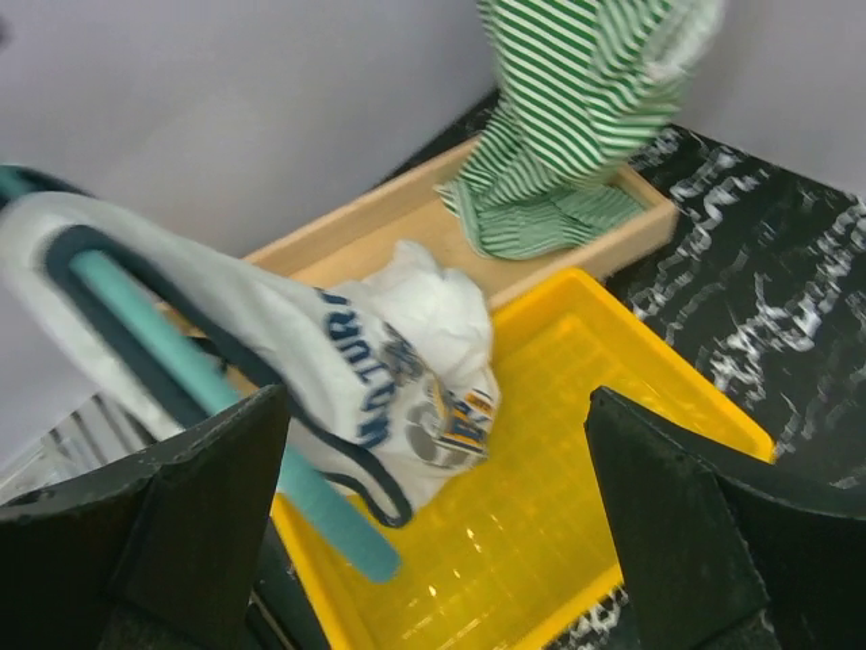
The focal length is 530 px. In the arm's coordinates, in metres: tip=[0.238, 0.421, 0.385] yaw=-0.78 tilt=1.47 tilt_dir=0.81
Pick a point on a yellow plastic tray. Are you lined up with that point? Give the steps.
Yellow plastic tray: at (509, 555)
Going straight down, the gripper lands at: (528, 591)
Error right in the picture ≈ -0.013 m
Error up in the picture ≈ 0.029 m
Picture right, in the arm's axes = (cos(yaw), sin(yaw)) = (cos(-0.78), sin(-0.78)) = (0.711, -0.703)
Picture up, in the arm's axes = (-sin(yaw), cos(yaw)) = (0.703, 0.711)
Move = error right × picture right + error up × picture up = -0.013 × (0.711, -0.703) + 0.029 × (0.703, 0.711) = (0.011, 0.030) m
New position = tip + move = (0.238, 0.421) + (0.011, 0.030) = (0.249, 0.451) m
Distance to move = √(0.011² + 0.030²) = 0.032 m
Lined up (within 0.02 m)? 0.032 ≥ 0.02, so no
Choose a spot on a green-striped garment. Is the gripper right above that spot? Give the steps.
Green-striped garment: at (590, 71)
Going straight down, the gripper lands at: (528, 591)
Error right in the picture ≈ 0.109 m
Error up in the picture ≈ 0.371 m
Picture right, in the arm's axes = (cos(yaw), sin(yaw)) = (cos(-0.78), sin(-0.78)) = (0.711, -0.703)
Picture up, in the arm's axes = (-sin(yaw), cos(yaw)) = (0.703, 0.711)
Move = error right × picture right + error up × picture up = 0.109 × (0.711, -0.703) + 0.371 × (0.703, 0.711) = (0.338, 0.187) m
New position = tip + move = (0.238, 0.421) + (0.338, 0.187) = (0.576, 0.608) m
Distance to move = √(0.338² + 0.187²) = 0.386 m
Lined up (within 0.02 m)? 0.386 ≥ 0.02, so no
